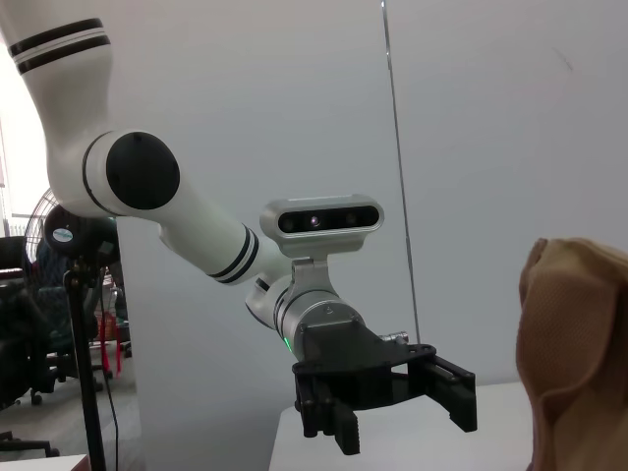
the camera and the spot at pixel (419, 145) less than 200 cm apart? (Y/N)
Y.

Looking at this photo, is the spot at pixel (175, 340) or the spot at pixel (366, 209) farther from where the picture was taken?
spot at pixel (175, 340)

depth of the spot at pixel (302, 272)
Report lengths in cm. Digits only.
47.9

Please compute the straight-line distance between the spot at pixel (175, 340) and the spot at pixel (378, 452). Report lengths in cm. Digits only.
33.6

